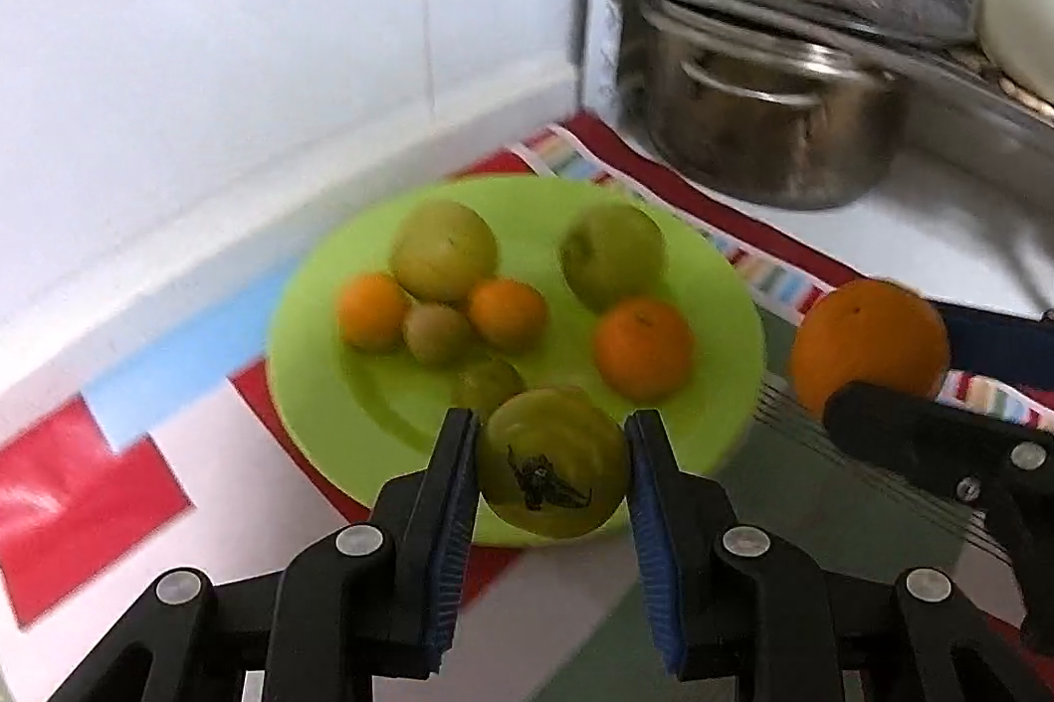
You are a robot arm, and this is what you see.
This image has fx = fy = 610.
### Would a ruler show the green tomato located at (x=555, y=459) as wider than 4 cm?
No

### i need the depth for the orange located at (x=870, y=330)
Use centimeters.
Approx. 12.9 cm

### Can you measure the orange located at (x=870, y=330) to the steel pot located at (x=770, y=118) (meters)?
Approx. 0.240 m

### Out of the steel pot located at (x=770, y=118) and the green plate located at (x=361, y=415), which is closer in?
The green plate

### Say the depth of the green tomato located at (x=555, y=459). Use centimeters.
Approx. 10.6 cm

